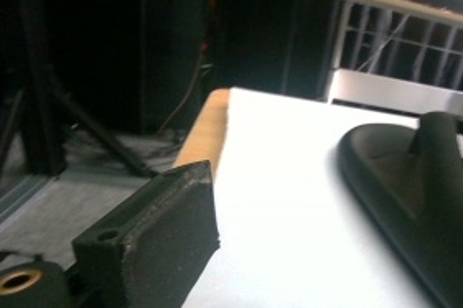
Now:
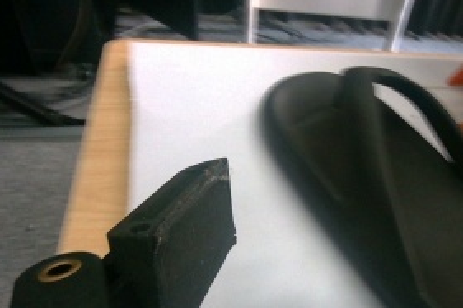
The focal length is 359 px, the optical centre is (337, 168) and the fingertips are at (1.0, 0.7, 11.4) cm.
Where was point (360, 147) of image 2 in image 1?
[437, 171]
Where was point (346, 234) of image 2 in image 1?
[416, 254]
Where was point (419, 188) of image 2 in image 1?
out of view
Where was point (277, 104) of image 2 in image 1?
[355, 141]
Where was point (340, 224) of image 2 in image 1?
[410, 244]
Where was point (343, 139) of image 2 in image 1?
[417, 175]
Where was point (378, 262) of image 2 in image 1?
[450, 280]
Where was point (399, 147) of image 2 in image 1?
out of view
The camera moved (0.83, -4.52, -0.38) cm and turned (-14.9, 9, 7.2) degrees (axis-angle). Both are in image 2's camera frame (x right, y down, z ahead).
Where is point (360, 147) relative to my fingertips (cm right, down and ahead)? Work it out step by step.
Same point in image 1: (437, 171)
Lens distortion: small
Corrected for the turn = (437, 171) rotated by (14.9, -9, -7.2) degrees = (374, 68)
Disparity in y = 68 - 147 = -79 px
Pixels from centre = 68 - 168 = -100 px
Depth = (focal length * move down - pixels from centre * move ahead) / disparity = (359 * (-4.52) - (-100) * (-0.38)) / (-79) = (-1622.68 - 38) / (-79) = -1660.68 / (-79) = 21.0 cm
Right of the camera = (x - centre x) * depth / focal length = (360 - 337) * 21.0 / 359 = 1.3 cm
Down from the camera = (y - centre y) * depth / focal length = (147 - 168) * 21.0 / 359 = -1.2 cm
From the fingertips = (right, down, depth) - fingertips = (1.3, -1.2, 21.0) - (1.0, 0.7, 11.4) = (0.3, -1.9, 9.6) cm
If I closed now, would that point be between the fingertips? no
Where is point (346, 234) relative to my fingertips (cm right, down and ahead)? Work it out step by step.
Same point in image 1: (416, 254)
Lens distortion: small
Corrected for the turn = (416, 254) rotated by (14.9, -9, -7.2) degrees = (361, 152)
Disparity in y = 152 - 234 = -82 px
Pixels from centre = 152 - 168 = -16 px
Depth = (focal length * move down - pixels from centre * move ahead) / disparity = (359 * (-4.52) - (-16) * (-0.38)) / (-82) = (-1622.68 - 6.08) / (-82) = -1628.76 / (-82) = 19.9 cm
Right of the camera = (x - centre x) * depth / focal length = (346 - 337) * 19.9 / 359 = 0.5 cm
Down from the camera = (y - centre y) * depth / focal length = (234 - 168) * 19.9 / 359 = 3.7 cm
From the fingertips = (right, down, depth) - fingertips = (0.5, 3.7, 19.9) - (1.0, 0.7, 11.4) = (-0.5, 3.0, 8.5) cm
If I closed now, would that point be between the fingertips? no
